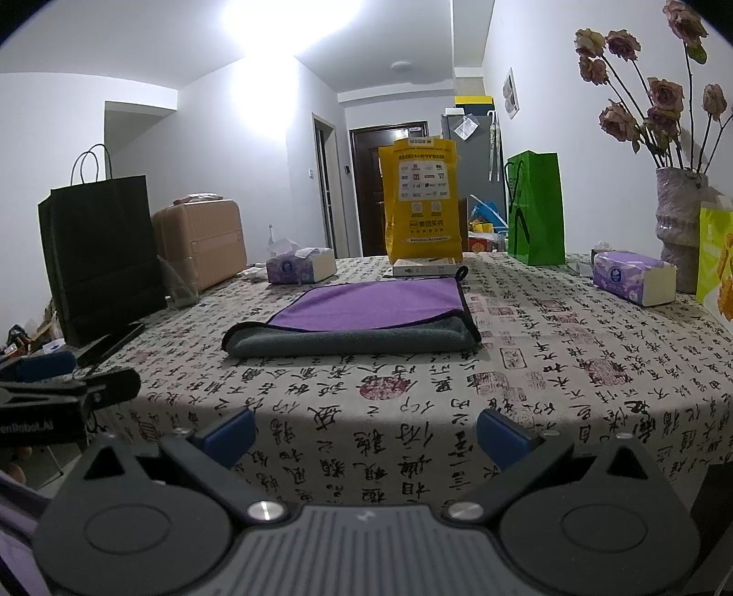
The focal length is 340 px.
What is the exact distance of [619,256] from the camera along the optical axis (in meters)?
0.451

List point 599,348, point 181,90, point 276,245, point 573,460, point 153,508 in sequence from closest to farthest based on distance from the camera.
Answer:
point 153,508 → point 573,460 → point 599,348 → point 276,245 → point 181,90

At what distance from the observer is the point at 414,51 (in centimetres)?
281.4

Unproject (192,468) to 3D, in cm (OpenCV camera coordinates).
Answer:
(-4.1, 3.2, 6.7)

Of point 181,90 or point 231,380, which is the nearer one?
point 231,380

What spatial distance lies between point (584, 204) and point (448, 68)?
3478 millimetres

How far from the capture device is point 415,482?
246 millimetres

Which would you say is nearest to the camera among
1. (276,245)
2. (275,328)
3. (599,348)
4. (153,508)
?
(153,508)

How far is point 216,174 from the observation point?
293.6 cm

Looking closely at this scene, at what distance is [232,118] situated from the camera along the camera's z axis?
271.6cm

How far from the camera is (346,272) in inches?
31.84

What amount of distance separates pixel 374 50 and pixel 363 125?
5.326ft

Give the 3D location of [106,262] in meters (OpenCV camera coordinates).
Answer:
(-0.532, -0.138, 0.532)

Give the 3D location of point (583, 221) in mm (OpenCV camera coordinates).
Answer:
(907, -461, 1176)

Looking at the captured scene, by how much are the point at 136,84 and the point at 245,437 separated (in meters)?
3.918

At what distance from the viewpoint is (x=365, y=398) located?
0.907ft

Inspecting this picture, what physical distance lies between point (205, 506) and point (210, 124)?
381.6 cm

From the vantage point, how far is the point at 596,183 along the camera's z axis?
0.978 meters

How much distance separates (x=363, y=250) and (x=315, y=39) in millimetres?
3168

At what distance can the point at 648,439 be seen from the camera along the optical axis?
0.193 m

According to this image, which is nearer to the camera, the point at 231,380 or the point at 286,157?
the point at 231,380

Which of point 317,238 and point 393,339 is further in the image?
point 317,238

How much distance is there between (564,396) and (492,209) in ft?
9.044
